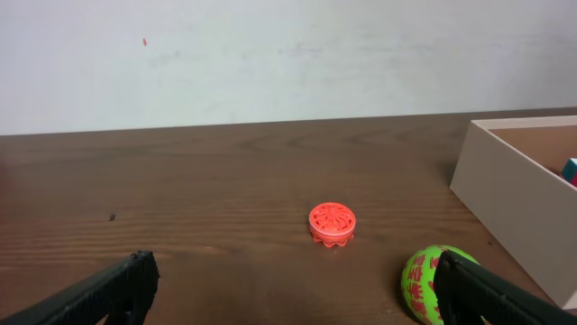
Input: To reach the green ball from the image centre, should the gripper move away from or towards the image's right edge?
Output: Towards.
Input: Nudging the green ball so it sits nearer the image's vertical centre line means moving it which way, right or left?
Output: Left.
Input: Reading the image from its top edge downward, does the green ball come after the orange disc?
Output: Yes.
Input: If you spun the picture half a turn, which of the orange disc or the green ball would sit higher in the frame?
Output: The green ball.
